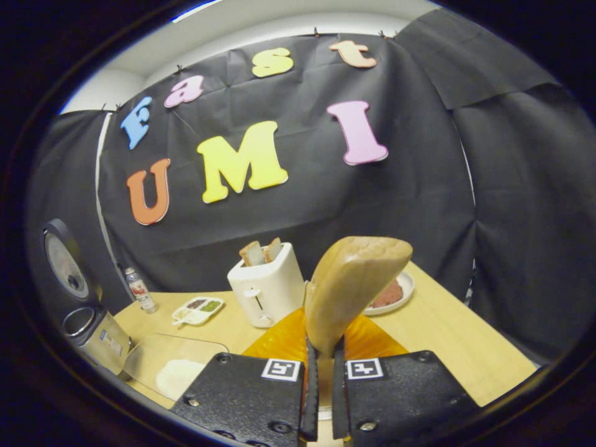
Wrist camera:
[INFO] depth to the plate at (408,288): 42cm
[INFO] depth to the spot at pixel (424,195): 64cm
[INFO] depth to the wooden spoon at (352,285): 7cm
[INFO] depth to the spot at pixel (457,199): 62cm
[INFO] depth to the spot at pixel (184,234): 74cm
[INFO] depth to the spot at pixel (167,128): 71cm
